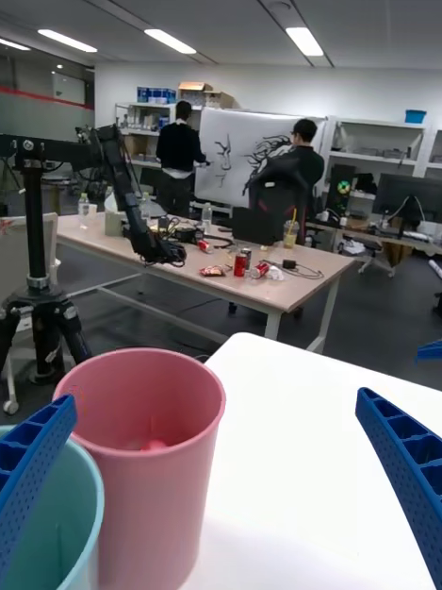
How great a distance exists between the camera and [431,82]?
18.179 feet

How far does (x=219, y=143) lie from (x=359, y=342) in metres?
4.655

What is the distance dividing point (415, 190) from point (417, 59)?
10.939 ft

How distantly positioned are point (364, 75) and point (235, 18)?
2361 millimetres

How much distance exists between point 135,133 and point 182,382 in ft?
25.045

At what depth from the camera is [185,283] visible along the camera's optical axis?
170.6 cm

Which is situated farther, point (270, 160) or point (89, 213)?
point (270, 160)

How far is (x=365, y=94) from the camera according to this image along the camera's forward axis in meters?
5.921

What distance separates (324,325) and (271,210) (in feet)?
3.867

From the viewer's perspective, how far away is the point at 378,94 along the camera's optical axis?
5850 millimetres

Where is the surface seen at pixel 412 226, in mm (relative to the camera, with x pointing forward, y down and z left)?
(3516, -656, -1821)

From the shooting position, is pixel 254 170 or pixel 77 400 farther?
pixel 254 170

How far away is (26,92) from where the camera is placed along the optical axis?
6.464m

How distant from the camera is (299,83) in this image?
628.3cm

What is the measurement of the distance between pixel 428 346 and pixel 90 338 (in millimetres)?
2395

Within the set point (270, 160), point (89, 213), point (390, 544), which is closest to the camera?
point (390, 544)

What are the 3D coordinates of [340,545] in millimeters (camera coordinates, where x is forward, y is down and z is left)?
(466, 319, -153)

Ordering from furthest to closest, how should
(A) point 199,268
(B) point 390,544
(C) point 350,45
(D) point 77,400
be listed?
1. (C) point 350,45
2. (A) point 199,268
3. (B) point 390,544
4. (D) point 77,400

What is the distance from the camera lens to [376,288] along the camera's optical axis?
425.3cm

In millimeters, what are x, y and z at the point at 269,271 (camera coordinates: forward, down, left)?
(1789, -114, -232)

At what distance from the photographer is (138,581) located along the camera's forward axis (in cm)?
35.5

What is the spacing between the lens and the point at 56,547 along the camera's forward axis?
321 millimetres

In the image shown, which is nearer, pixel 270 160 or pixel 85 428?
pixel 85 428
